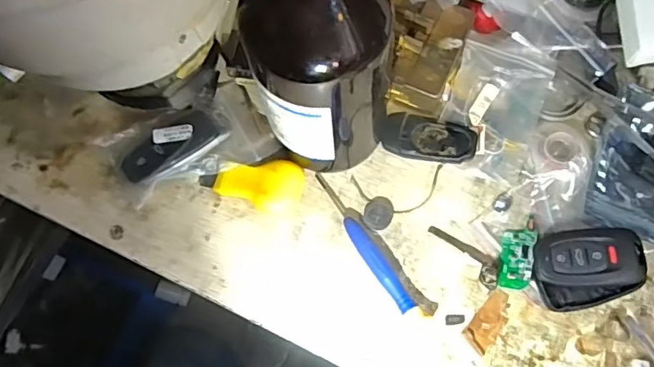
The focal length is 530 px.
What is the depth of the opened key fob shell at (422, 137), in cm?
36.7
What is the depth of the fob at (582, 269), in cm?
34.5
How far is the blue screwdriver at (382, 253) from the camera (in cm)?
34.4
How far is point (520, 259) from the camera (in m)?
0.346
